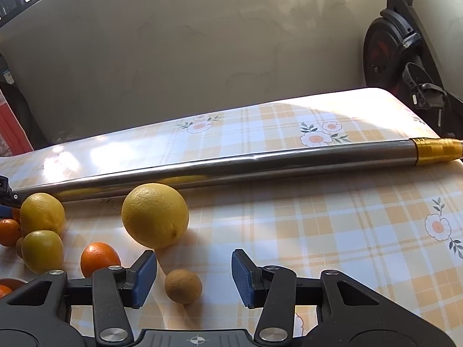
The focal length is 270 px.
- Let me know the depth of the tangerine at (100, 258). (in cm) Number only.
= 21.1
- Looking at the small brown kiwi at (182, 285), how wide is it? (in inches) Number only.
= 1.1
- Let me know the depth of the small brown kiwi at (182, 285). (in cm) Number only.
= 18.3
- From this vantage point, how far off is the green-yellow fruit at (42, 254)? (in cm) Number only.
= 22.6
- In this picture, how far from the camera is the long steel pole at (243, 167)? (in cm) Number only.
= 26.1
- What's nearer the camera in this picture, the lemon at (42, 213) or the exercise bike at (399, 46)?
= lemon
